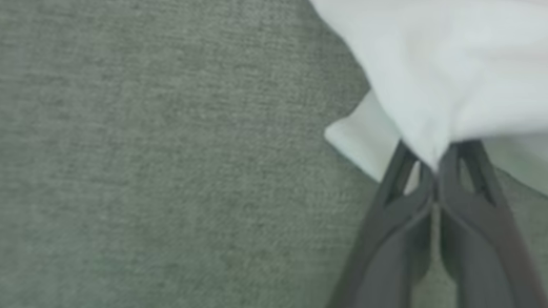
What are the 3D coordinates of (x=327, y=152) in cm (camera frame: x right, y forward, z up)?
(1.2, 11.7, 0.0)

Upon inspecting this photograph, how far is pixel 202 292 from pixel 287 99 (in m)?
0.045

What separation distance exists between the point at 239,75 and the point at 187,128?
0.054ft

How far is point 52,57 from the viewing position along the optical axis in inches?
5.07

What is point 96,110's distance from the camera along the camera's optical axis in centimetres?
12.5

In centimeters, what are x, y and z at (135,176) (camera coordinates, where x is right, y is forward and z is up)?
(-2.8, 12.1, -0.4)

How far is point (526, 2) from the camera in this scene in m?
0.112

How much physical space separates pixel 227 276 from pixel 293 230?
0.016 m

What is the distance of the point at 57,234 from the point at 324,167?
55mm

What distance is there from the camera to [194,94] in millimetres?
124

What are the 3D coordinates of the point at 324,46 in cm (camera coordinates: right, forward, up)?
(1.2, 12.4, 2.6)

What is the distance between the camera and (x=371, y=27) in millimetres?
113

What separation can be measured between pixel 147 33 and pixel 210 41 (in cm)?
1.4

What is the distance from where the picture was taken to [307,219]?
0.114m

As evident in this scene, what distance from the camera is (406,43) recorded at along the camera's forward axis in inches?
4.19

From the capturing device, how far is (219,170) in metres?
0.119

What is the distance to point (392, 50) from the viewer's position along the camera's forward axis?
4.18 inches
